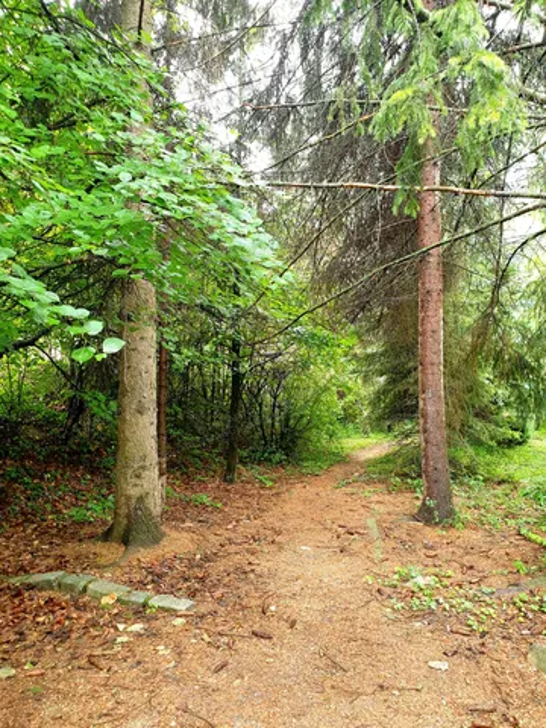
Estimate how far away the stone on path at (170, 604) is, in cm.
345.3
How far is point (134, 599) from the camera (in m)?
3.492
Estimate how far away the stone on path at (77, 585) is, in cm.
368.9
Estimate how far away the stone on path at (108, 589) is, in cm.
361.7
